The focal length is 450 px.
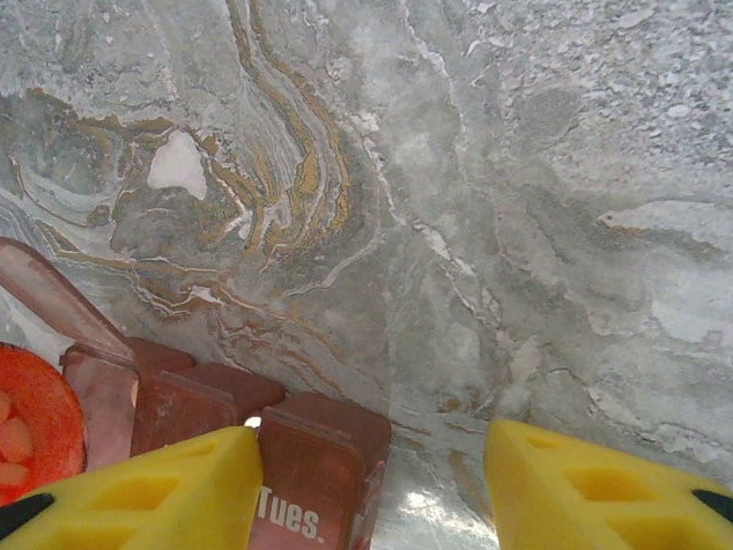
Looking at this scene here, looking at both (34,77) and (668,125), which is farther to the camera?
(34,77)

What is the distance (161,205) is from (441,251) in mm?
82

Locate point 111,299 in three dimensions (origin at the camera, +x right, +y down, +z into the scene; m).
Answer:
(-0.078, 0.008, 0.138)

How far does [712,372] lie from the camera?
8.5 cm

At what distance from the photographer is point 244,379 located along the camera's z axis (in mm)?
114

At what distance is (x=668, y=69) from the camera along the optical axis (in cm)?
8.7

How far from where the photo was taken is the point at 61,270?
14.5cm

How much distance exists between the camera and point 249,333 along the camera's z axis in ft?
0.396

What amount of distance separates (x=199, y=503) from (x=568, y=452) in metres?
0.059

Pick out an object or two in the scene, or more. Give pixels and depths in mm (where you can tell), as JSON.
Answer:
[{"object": "pills", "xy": [9, 441]}, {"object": "red-brown pill box", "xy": [315, 470], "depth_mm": 93}]

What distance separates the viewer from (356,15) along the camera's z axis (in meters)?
0.108

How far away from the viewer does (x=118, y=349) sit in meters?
0.109

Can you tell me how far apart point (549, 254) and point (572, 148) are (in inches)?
0.88

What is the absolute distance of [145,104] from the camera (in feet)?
0.431

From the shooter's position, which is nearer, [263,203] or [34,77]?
[263,203]

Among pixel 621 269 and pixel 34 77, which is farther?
pixel 34 77

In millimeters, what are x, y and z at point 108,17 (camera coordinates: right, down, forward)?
(-78, -78, 135)

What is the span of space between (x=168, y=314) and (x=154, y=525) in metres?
0.082
